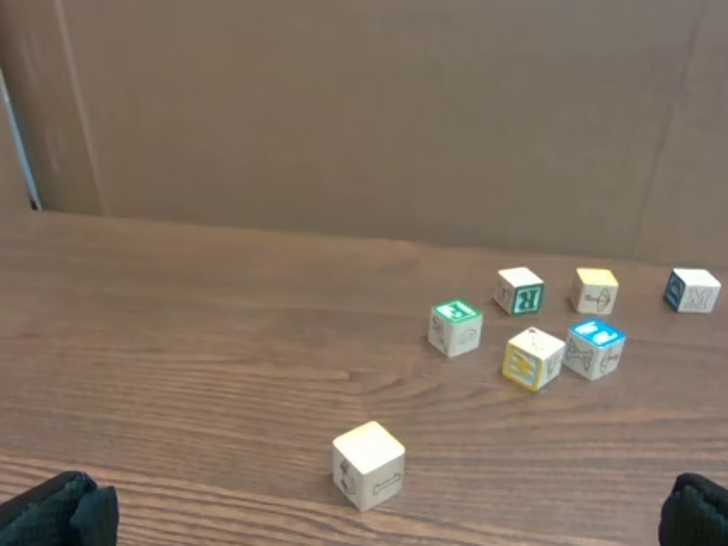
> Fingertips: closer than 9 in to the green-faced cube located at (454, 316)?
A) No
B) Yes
A
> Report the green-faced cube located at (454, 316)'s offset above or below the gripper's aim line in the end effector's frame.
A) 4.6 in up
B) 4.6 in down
B
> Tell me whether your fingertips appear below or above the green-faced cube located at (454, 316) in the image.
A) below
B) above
A
